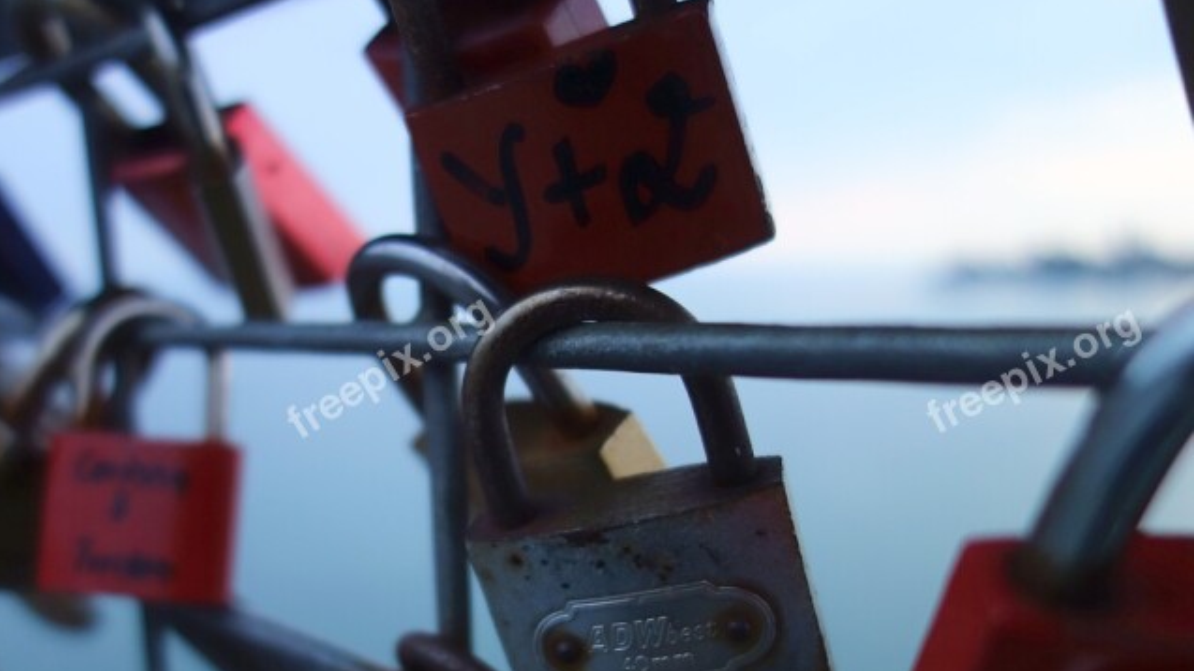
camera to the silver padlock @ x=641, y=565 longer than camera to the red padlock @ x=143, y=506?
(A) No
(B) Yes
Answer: A
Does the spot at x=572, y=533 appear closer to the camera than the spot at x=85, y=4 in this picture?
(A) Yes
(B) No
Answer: A
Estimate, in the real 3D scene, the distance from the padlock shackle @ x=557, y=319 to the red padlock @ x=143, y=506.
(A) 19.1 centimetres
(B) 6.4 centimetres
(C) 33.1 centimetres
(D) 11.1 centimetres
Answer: D
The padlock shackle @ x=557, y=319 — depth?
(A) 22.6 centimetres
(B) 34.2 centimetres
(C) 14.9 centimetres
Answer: A
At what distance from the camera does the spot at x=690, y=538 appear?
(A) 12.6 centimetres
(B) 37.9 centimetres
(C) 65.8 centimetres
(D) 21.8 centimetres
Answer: D
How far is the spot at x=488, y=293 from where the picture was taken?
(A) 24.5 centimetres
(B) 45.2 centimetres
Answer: A
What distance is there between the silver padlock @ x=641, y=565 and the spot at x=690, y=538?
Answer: 0.7 centimetres
